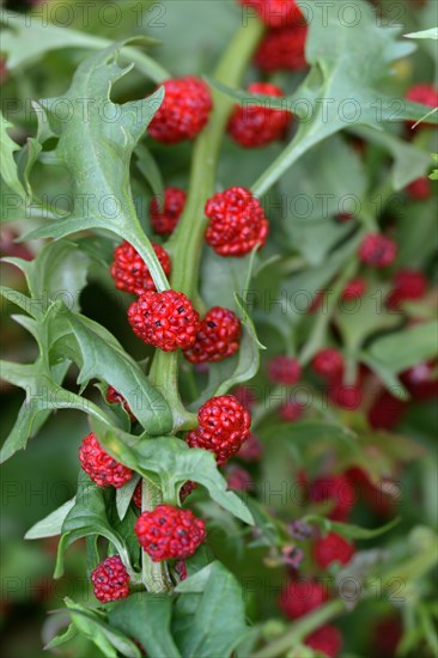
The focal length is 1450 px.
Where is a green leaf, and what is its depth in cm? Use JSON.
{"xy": [101, 154], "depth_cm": 26.4}
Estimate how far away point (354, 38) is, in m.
0.30
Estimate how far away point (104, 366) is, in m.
0.25
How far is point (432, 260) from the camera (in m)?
0.37
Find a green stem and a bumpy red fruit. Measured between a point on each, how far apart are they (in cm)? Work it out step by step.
Green stem: pixel (194, 207), depth ≈ 29.2 cm
Bumpy red fruit: pixel (169, 532), depth ≈ 24.0 cm
Difference across the image ≈ 5.8 cm
Depth difference = 29.2 − 24.0 = 5.2 cm
Total distance = √(difference across the image² + depth difference²) = √(5.8² + 5.2²) = 7.8 cm
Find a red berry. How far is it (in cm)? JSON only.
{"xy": [164, 320], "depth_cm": 25.4}
